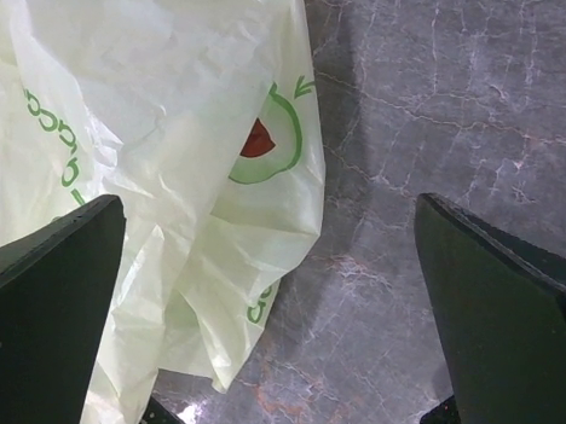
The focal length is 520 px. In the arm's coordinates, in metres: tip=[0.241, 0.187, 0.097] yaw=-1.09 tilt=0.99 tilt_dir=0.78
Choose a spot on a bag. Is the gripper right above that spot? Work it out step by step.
Bag: at (65, 47)
Spot straight below the gripper: (354, 190)
Error right in the picture ≈ -0.076 m
Error up in the picture ≈ 0.052 m
Picture right, in the arm's axes = (cos(yaw), sin(yaw)) = (cos(-1.09), sin(-1.09)) = (0.462, -0.887)
Picture up, in the arm's axes = (-sin(yaw), cos(yaw)) = (0.887, 0.462)
Move = error right · picture right + error up · picture up = -0.076 · (0.462, -0.887) + 0.052 · (0.887, 0.462) = (0.011, 0.091) m
Goal = tip + move = (0.241, 0.187) + (0.011, 0.091) = (0.252, 0.278) m
Length of the move = √(0.011² + 0.091²) = 0.092 m
Lined up (within 0.02 m)? 0.092 ≥ 0.02, so no
